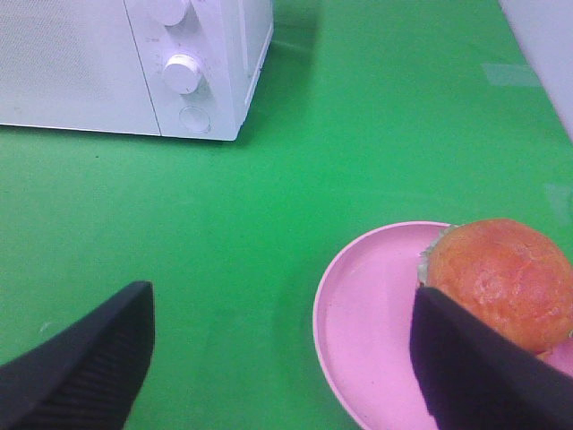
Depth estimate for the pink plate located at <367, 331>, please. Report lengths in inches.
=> 14.7 in
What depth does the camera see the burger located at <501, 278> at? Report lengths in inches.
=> 11.0 in
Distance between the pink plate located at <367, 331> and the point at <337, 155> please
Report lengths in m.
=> 0.223 m
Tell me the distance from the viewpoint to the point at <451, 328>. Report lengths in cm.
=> 9.9 cm
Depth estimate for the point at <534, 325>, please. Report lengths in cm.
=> 26.8 cm
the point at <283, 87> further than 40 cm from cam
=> yes
